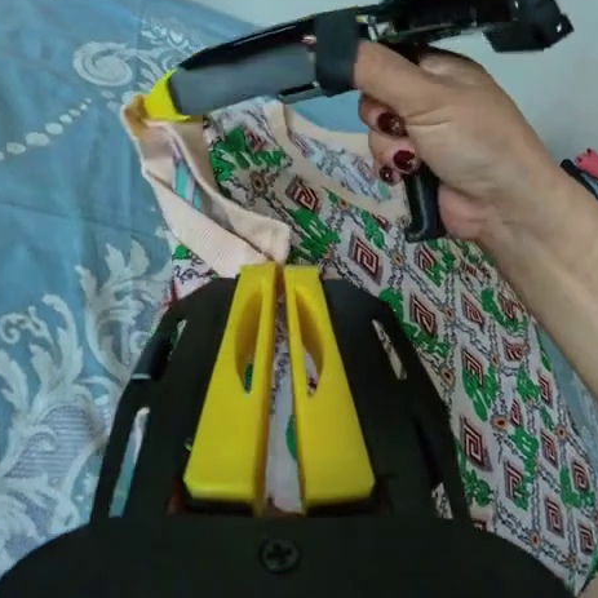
Checking: how far is the point at 247,8 from my camera right now?
a) 25 cm
b) 53 cm
b)
The point at 116,255: less than 40 cm from camera?
a) No
b) Yes
b)
the camera and the point at 76,8 more than 70 cm apart?
a) Yes
b) No
b)
Please determine how far apart the point at 247,8 and the point at 109,8 are.
a) 28 cm
b) 13 cm
a)
